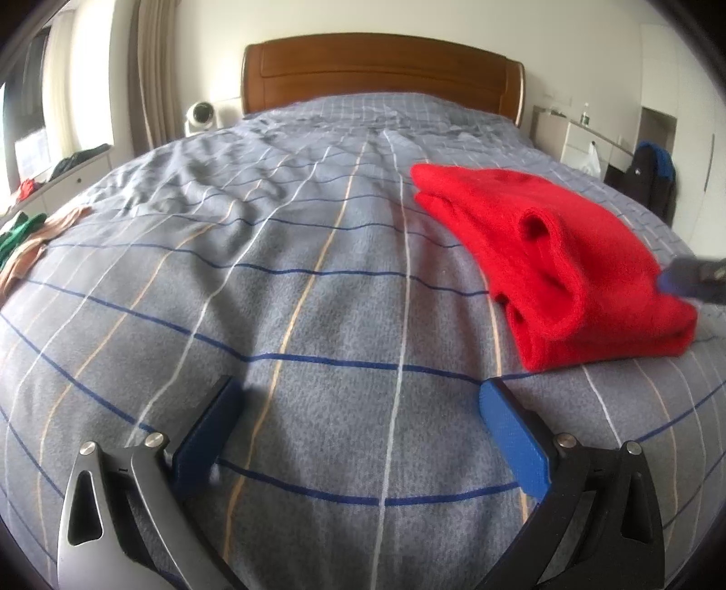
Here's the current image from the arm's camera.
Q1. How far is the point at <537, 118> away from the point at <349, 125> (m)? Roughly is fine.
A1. 1.57 metres

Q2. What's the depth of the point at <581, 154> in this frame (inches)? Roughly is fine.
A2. 43 inches

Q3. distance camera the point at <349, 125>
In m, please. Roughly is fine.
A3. 0.75 metres

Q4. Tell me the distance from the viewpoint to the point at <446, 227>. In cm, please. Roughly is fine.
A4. 19 centimetres

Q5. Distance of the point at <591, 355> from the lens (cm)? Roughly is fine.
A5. 9 centimetres

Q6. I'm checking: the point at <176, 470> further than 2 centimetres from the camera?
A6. yep

